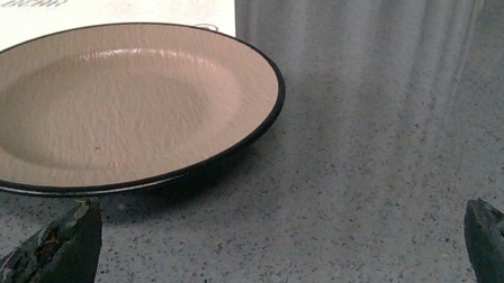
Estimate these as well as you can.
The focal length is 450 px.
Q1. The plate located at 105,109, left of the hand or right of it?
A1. Relative to the gripper, the plate located at 105,109 is on the left.

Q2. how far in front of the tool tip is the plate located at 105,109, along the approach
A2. The forward distance from the fingertips along the gripper's axis to the plate located at 105,109 is 20.6 cm.

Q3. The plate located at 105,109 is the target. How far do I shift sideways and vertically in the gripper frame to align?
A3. The in-plane displacement from the gripper axis to the plate located at 105,109 amounts to 10.4 cm to the left and 9.1 cm down.

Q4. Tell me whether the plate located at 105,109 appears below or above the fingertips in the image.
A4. In the image, the plate located at 105,109 is above the fingertips.

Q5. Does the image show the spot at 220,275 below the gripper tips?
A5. Yes.

